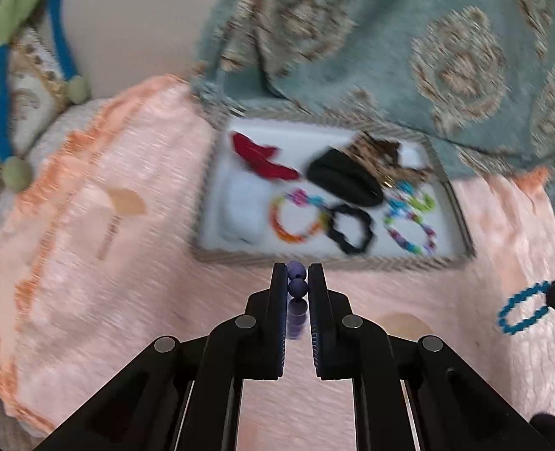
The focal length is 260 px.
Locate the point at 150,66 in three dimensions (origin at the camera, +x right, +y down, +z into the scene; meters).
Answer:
(-0.284, -0.337, 0.442)

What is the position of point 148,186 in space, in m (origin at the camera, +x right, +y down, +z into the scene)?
(-0.173, -0.050, 0.316)

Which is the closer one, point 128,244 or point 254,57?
point 128,244

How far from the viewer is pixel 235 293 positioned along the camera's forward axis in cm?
24.8

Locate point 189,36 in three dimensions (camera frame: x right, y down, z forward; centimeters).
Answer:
(-18.0, -36.1, 39.1)

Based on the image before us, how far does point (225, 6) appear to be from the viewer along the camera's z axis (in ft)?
0.98

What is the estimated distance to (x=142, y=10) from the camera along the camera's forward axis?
0.34 metres

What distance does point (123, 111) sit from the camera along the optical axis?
38.7 centimetres

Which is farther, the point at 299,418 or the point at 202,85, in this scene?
the point at 202,85

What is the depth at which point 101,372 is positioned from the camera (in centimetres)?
16.5

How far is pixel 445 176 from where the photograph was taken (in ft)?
1.07

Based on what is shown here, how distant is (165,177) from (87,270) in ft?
0.53

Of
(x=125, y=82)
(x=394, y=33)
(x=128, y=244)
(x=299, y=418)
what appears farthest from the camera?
(x=125, y=82)

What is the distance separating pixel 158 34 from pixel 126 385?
0.58 meters

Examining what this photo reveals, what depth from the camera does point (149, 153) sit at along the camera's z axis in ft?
1.11

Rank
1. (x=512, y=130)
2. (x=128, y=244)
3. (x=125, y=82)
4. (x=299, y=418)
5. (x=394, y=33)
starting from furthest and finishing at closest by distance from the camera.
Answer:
(x=125, y=82) → (x=512, y=130) → (x=394, y=33) → (x=128, y=244) → (x=299, y=418)

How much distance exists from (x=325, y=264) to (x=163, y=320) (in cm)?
16.9

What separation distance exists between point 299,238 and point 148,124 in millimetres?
303

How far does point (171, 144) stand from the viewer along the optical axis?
1.164 ft

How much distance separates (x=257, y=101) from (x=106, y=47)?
41.1cm

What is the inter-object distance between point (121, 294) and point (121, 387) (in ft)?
0.64

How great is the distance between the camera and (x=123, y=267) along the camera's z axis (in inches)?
9.97

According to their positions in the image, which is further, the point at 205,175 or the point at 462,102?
the point at 462,102
